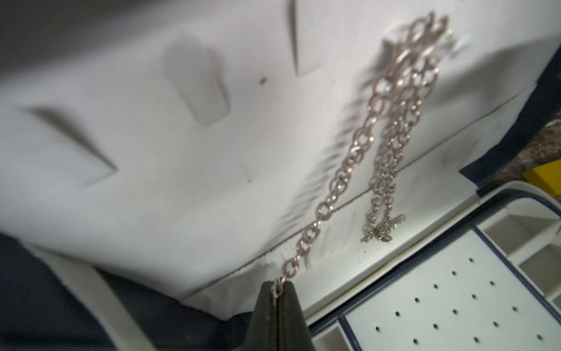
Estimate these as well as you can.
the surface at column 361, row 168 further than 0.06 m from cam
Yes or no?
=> yes
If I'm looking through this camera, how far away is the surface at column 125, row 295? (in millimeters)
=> Depth: 66 mm.
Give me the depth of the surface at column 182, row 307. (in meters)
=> 0.094 m, roughly.
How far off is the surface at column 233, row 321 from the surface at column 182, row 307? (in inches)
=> ~2.0 in
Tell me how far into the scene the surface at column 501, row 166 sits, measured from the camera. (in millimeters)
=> Roughly 160 mm.
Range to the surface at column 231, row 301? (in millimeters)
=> Close to 117 mm.
